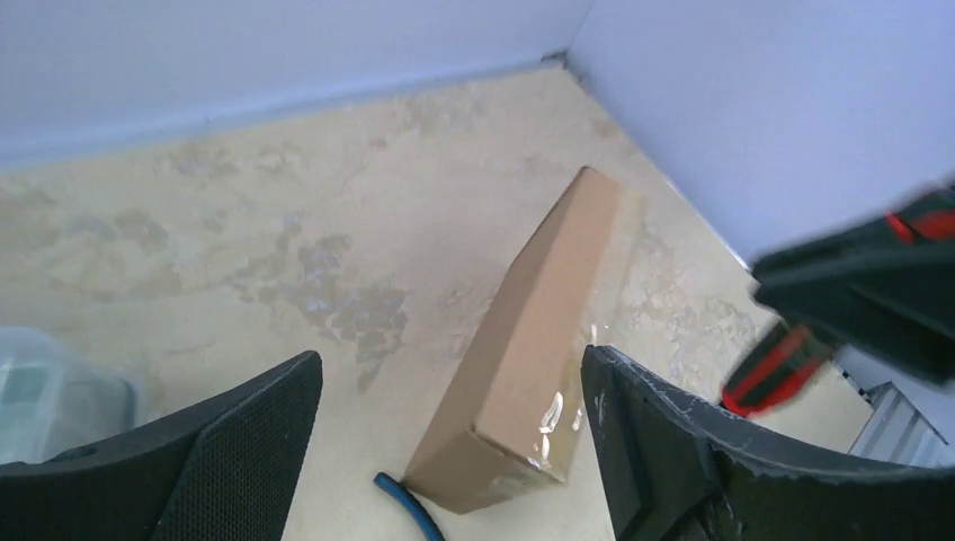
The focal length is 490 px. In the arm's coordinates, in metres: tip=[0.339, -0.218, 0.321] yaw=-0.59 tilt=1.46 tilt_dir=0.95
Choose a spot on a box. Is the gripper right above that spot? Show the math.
Box: pixel (499, 442)
Going straight down, the gripper lands at: (361, 514)
Error right in the picture ≈ 0.056 m
Error up in the picture ≈ 0.013 m
Picture right, in the arm's axes = (cos(yaw), sin(yaw)) = (cos(-0.59), sin(-0.59)) = (0.831, -0.556)
Picture up, in the arm's axes = (-sin(yaw), cos(yaw)) = (0.556, 0.831)
Move = error right × picture right + error up × picture up = 0.056 × (0.831, -0.556) + 0.013 × (0.556, 0.831) = (0.054, -0.020) m
Target = tip + move = (0.339, -0.218) + (0.054, -0.020) = (0.393, -0.238) m
Length of the move = √(0.054² + (-0.020)²) = 0.058 m
Lined up (within 0.02 m)? 0.058 ≥ 0.02, so no
